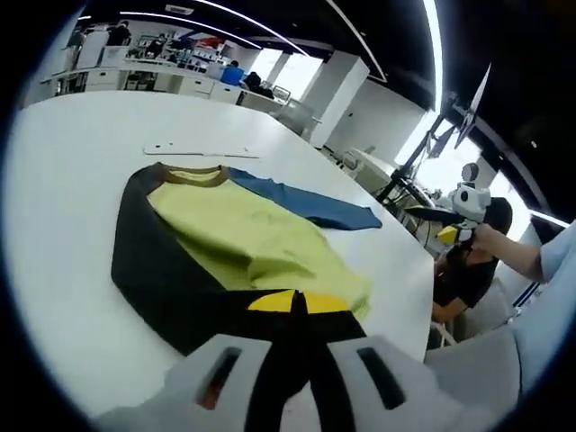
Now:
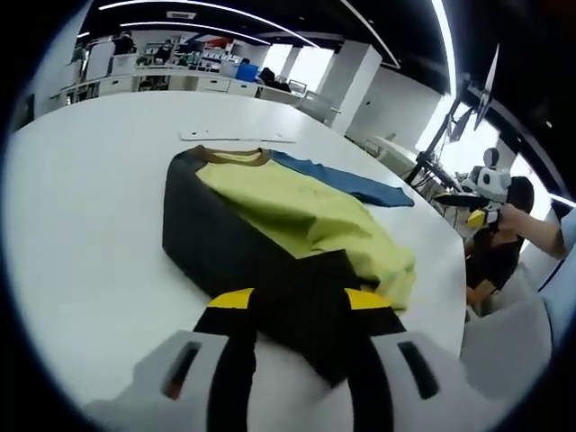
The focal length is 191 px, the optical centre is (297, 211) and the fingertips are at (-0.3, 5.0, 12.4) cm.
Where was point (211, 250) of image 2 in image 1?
[151, 283]
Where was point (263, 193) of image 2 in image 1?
[208, 222]
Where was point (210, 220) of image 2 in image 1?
[152, 251]
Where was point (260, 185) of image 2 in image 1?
[209, 211]
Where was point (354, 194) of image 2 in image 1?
[311, 219]
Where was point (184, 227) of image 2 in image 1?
[130, 256]
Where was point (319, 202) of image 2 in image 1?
[271, 229]
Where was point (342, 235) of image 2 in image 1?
[287, 268]
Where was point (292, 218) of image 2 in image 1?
[230, 253]
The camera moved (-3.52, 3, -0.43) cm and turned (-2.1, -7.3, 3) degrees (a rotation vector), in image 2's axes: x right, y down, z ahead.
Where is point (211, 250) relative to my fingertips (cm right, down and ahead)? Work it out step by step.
Same point in image 1: (151, 283)
Lens distortion: too large to triangulate
Depth: about 14.4 cm
Right of the camera: about -7.1 cm
Down from the camera: about 3.3 cm
From the fingertips = (right, down, depth) - fingertips = (-7.1, 3.3, 14.4) - (-0.3, 5.0, 12.4) = (-6.8, -1.7, 2.0) cm
Between the fingers? no
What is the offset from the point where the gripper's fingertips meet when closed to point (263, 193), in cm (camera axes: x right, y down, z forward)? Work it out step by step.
Same point in image 1: (208, 222)
Lens distortion: too large to triangulate
Depth: about 21.8 cm
Right of the camera = (x - centre x) * depth / focal length = (263 - 297) * 21.8 / 191 = -3.9 cm
Down from the camera = (y - centre y) * depth / focal length = (193 - 211) * 21.8 / 191 = -2.1 cm
From the fingertips = (right, down, depth) - fingertips = (-3.9, -2.1, 21.8) - (-0.3, 5.0, 12.4) = (-3.6, -7.1, 9.4) cm
Between the fingers? no
